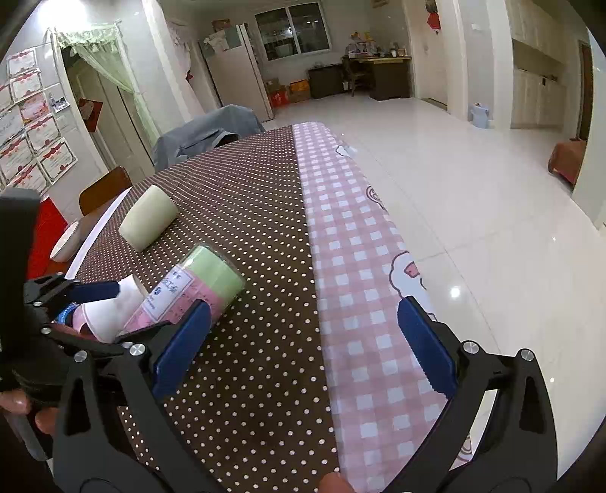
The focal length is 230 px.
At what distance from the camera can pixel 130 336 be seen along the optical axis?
107 mm

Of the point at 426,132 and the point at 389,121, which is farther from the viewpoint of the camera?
the point at 389,121

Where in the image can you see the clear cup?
(193, 288)

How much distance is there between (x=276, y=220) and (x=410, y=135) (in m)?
2.264

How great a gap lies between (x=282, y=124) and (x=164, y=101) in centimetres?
176.4

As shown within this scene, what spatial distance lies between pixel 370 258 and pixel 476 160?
79.46 inches

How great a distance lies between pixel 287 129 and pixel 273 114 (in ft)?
10.863

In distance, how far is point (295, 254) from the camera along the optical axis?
25.8 cm

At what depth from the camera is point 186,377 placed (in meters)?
0.176

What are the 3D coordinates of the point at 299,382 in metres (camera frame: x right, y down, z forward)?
(-0.004, 0.115, 0.158)

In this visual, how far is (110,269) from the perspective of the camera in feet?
1.115

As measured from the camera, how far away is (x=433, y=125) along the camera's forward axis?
212.5 centimetres

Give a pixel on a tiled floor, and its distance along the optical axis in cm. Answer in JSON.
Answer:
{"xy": [492, 189], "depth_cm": 125.3}

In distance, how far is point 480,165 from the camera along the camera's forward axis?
4.821 ft

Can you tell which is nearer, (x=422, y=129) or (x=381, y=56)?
(x=422, y=129)

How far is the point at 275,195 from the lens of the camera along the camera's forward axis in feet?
1.172

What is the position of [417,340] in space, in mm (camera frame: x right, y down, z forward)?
(50, 46, 86)

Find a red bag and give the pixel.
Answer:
(45, 231)

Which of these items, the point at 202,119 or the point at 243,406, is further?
the point at 202,119

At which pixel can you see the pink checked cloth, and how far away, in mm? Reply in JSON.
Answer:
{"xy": [363, 288], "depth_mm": 211}

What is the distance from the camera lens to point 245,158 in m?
0.509
